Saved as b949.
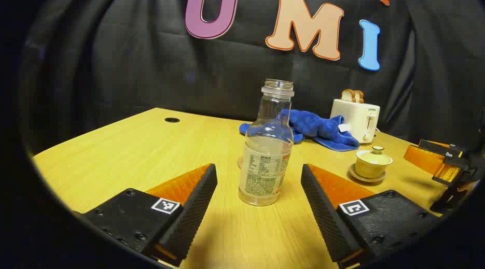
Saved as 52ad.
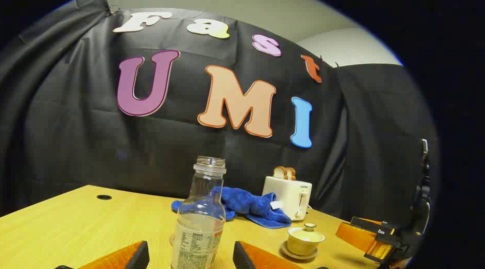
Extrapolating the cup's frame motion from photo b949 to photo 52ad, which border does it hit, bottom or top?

Bottom

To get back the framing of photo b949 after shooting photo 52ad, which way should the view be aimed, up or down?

Down

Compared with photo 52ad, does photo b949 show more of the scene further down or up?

Down

